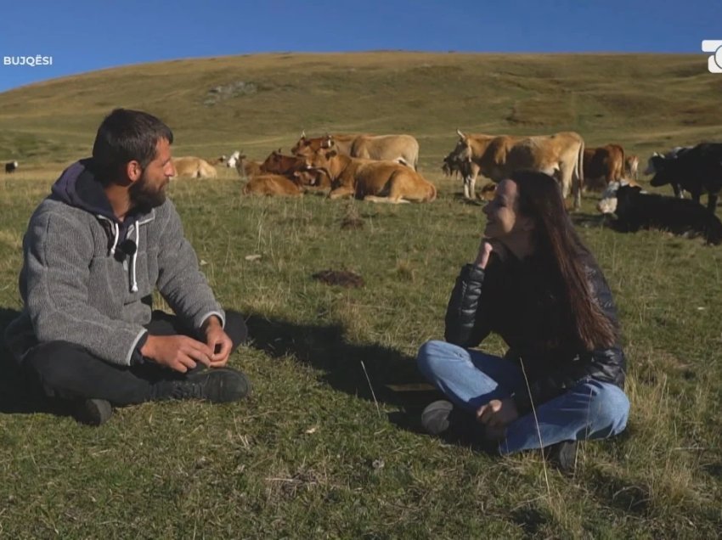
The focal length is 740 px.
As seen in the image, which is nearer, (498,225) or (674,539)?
(674,539)

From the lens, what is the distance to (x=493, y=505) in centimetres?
318

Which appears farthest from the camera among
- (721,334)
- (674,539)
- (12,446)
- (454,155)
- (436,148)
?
(436,148)

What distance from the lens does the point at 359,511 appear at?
122 inches

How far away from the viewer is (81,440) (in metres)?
3.72

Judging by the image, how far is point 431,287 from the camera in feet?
22.9

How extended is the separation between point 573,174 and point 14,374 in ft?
44.3

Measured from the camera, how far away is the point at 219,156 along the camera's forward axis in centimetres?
3516

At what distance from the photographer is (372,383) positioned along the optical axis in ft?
14.9

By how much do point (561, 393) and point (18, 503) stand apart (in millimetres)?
2494

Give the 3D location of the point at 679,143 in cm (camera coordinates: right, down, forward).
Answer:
(1510, -603, 3531)

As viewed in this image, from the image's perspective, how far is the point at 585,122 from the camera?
53844 millimetres

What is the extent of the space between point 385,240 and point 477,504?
627 cm

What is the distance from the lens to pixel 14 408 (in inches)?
159

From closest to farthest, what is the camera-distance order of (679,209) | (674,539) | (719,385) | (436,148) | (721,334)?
(674,539), (719,385), (721,334), (679,209), (436,148)

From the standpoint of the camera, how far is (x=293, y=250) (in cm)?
832

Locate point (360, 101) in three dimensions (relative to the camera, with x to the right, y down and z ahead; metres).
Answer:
(-0.04, -15.34, 67.69)

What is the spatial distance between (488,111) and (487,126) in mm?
8534

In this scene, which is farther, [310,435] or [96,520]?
[310,435]

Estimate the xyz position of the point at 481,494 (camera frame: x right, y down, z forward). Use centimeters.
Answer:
(53, 99, 326)

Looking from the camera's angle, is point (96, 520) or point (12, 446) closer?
point (96, 520)

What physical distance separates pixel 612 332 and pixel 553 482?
0.77 meters

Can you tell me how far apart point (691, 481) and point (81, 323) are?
9.68 feet
